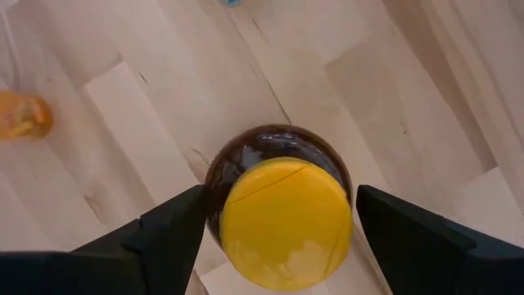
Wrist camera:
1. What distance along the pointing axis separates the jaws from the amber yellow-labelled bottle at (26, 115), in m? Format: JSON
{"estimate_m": 0.103}
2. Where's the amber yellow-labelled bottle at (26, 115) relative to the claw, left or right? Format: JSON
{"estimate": "left"}
